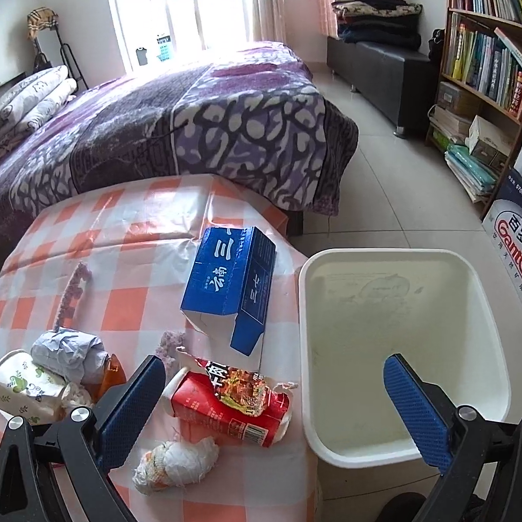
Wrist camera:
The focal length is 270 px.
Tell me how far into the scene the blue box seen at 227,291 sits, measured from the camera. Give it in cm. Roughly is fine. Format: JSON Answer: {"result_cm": 23}
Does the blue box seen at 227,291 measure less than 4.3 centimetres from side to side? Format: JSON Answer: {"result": false}
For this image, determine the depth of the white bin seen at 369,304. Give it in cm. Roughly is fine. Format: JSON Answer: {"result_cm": 37}
